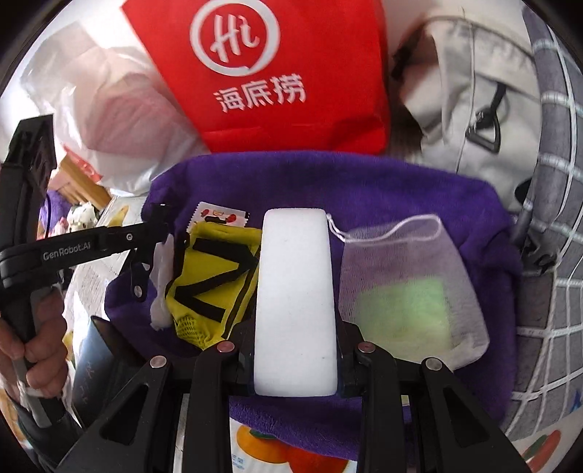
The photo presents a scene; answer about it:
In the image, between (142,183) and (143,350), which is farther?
(142,183)

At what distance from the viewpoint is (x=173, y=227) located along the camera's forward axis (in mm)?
218

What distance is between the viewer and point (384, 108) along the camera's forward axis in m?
0.157

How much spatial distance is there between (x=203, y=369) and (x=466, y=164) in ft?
0.733

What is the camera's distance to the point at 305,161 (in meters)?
0.191

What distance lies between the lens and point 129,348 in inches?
5.07

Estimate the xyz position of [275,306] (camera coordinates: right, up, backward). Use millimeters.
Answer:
(-8, -24, -88)

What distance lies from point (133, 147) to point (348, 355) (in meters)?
0.314

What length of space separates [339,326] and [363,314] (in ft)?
0.138

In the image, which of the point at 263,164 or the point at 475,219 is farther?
the point at 263,164

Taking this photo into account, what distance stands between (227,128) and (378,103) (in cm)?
16.3

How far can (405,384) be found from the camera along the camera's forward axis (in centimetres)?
6.2

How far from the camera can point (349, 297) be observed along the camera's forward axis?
136 mm

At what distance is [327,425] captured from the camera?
0.104 metres

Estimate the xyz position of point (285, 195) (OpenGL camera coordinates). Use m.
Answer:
(-0.011, 0.049, -0.208)

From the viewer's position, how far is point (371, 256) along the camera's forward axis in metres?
0.147

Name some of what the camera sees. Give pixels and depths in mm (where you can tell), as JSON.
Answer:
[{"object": "printed sachet", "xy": [219, 215], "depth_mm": 214}, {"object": "purple towel", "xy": [364, 189], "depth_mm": 183}, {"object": "white sponge block", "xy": [295, 302], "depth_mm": 88}, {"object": "grey checked cloth", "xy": [558, 218]}, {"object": "white logo", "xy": [272, 48]}, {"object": "white mesh bag", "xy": [405, 291]}]

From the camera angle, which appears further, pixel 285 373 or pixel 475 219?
pixel 475 219
